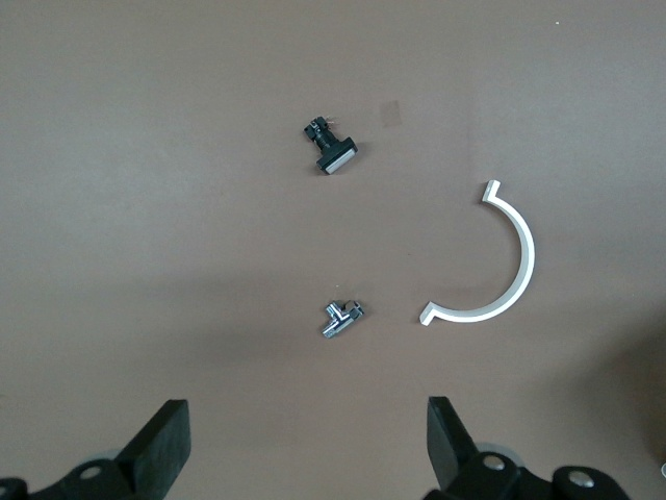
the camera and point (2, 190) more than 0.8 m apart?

no

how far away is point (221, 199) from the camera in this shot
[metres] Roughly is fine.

approximately 0.52 m

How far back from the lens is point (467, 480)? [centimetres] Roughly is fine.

approximately 10 cm

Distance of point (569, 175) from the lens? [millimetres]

approximately 480 mm

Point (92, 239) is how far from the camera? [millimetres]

approximately 543 mm

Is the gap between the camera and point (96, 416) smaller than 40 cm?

no

